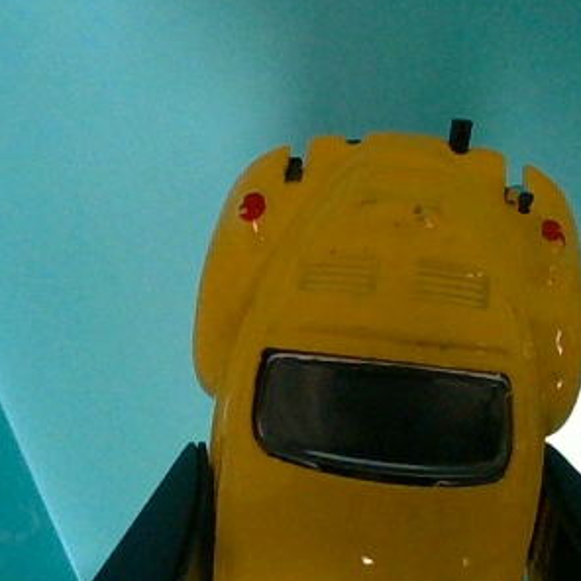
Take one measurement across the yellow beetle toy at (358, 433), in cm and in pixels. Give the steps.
True size ≈ 3.4 cm
Endpoints: (212, 433), (548, 433)
Size in the image = 548 - 212 = 336 px
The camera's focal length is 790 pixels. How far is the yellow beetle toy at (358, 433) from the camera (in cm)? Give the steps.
Depth = focal length * true size / size in the image = 790 * 3.4 / 336 = 8.0 cm
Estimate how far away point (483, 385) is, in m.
0.08
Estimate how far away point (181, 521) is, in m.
0.08
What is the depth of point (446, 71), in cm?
17.0
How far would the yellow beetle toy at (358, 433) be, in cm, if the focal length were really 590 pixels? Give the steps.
Depth = focal length * true size / size in the image = 590 * 3.4 / 336 = 6.0 cm
